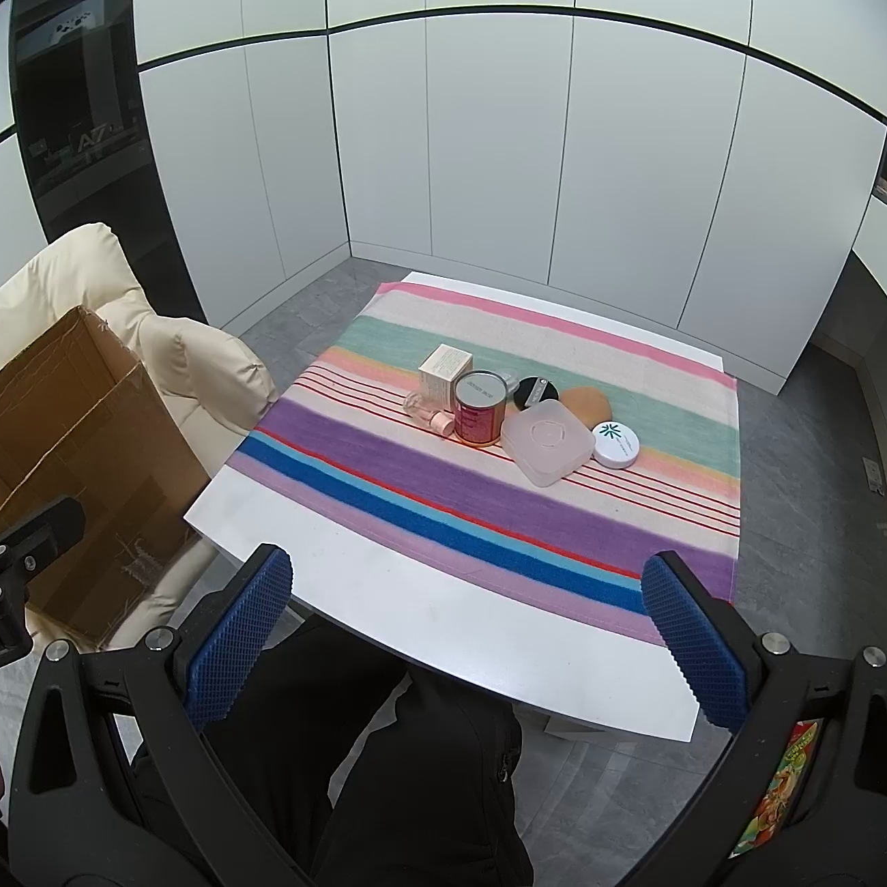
**Question:** Give me the range from the camera to the translucent pink case located at [546, 442]. Measure in mm. A rough figure will do.
**Answer:** The translucent pink case located at [546, 442] sits about 427mm away.

**Question:** Tell me how wide the red can located at [480, 410] is. Measure in mm. A rough figure will do.
**Answer:** Around 50mm across.

**Question:** Whats the length of the red can located at [480, 410]
Measure in mm. A rough figure will do.
**Answer:** Somewhere around 79mm.

**Question:** How far are the white round compact located at [616, 445] and the orange sponge located at [589, 408] from each other (mm)? A rough figure will do.
**Answer:** Approximately 61mm.

**Question:** which is deeper the white table located at [462, 628] or the red can located at [480, 410]
**Answer:** The red can is the more distant one.

**Question:** From where this photo was taken, how far away is the orange sponge located at [589, 408] (mm)? A rough figure will do.
**Answer:** It's roughly 473mm from the lens.

**Question:** Distance of the black compact located at [535, 391] relative to the red can located at [480, 410] (mm)? A rough figure will do.
**Answer:** About 104mm.

